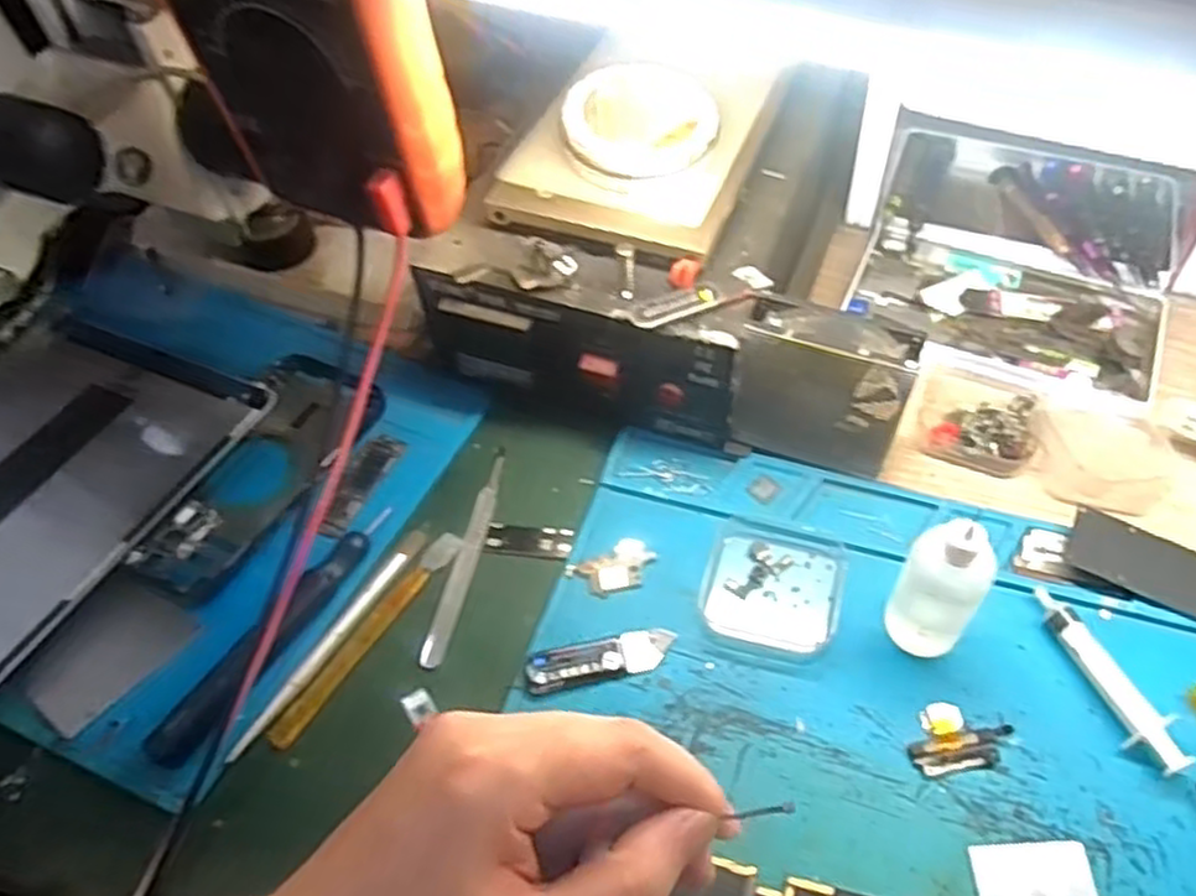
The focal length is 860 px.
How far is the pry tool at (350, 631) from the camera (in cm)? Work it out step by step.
Opposite edges: (452, 534), (268, 744)
Real size across the view ≈ 13.0 cm
Size in pixels = √((452 − 268)² + (744 − 534)²) = 279 px
Depth = focal length × real size ÷ size in pixels = 860 × 13.0 ÷ 279 = 40.1 cm
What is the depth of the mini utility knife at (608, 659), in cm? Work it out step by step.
Opposite edges: (523, 676), (672, 645)
Real size across the view ≈ 6.8 cm
Size in pixels = √((672 − 523)² + (676 − 645)²) = 152 px
Depth = focal length × real size ÷ size in pixels = 860 × 6.8 ÷ 152 = 38.5 cm
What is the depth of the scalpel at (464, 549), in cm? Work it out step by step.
Opposite edges: (502, 453), (426, 672)
Real size across the view ≈ 11.4 cm
Size in pixels = √((502 − 426)² + (672 − 453)²) = 232 px
Depth = focal length × real size ÷ size in pixels = 860 × 11.4 ÷ 232 = 42.3 cm
